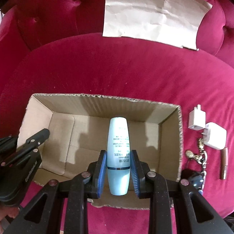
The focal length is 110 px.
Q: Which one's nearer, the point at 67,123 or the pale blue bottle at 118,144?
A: The pale blue bottle at 118,144.
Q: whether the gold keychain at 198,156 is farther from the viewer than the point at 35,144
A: Yes.
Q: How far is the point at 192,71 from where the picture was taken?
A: 21.4 cm.
